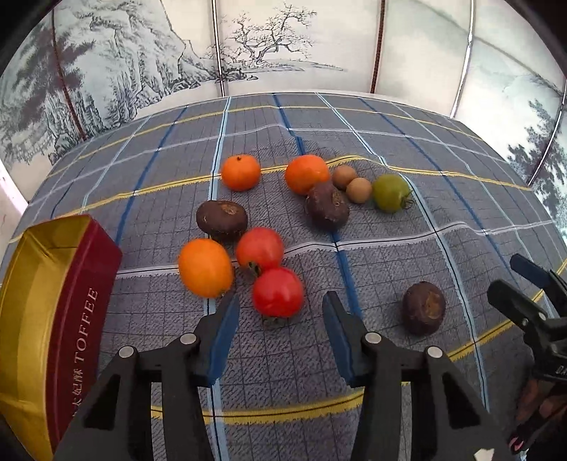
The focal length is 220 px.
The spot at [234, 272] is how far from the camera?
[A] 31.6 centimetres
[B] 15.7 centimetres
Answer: B
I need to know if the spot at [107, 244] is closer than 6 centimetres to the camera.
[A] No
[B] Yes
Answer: A
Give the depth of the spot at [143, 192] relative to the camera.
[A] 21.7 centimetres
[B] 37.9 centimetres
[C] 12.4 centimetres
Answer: A
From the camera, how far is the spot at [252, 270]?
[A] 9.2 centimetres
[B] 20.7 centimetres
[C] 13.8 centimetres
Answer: C
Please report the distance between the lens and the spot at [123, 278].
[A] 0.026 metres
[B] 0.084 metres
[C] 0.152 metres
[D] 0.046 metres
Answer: C
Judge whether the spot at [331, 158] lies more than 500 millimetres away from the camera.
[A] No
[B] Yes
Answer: A
